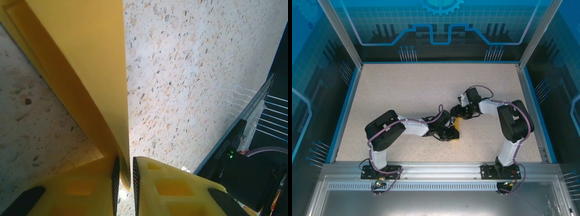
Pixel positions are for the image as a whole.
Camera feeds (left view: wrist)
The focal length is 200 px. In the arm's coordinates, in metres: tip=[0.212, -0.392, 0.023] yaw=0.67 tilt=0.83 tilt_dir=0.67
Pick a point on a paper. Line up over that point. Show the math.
Paper: at (88, 46)
Spot straight below the gripper: (126, 165)
Offset right in the image: about -0.011 m
Offset up in the image: about 0.057 m
Image right, in the arm's axes = (cos(yaw), sin(yaw)) = (cos(0.67), sin(0.67)) = (0.784, 0.621)
Image up, in the arm's axes = (-sin(yaw), cos(yaw)) = (-0.621, 0.784)
Move = offset right * image right + offset up * image up = -0.011 * (0.784, 0.621) + 0.057 * (-0.621, 0.784) = (-0.044, 0.038) m
New position = tip + move = (0.212, -0.392) + (-0.044, 0.038) = (0.168, -0.354) m
Distance to move = sqrt((-0.044)^2 + 0.038^2) = 0.058 m
Already lined up (within 0.02 m)? 0.058 >= 0.02, so no
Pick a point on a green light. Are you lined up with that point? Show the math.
Green light: at (231, 156)
Spot straight below the gripper: (126, 165)
Offset right in the image: about 0.211 m
Offset up in the image: about -0.139 m, after correcting for the viewing angle (in raw pixels, the point is above the landing spot)
Image right, in the arm's axes = (cos(yaw), sin(yaw)) = (cos(0.67), sin(0.67)) = (0.784, 0.621)
Image up, in the arm's axes = (-sin(yaw), cos(yaw)) = (-0.621, 0.784)
Move = offset right * image right + offset up * image up = 0.211 * (0.784, 0.621) + (-0.139) * (-0.621, 0.784) = (0.252, 0.022) m
New position = tip + move = (0.212, -0.392) + (0.252, 0.022) = (0.464, -0.370) m
Distance to move = sqrt(0.252^2 + 0.022^2) = 0.253 m
Lined up (within 0.02 m)? 0.253 >= 0.02, so no
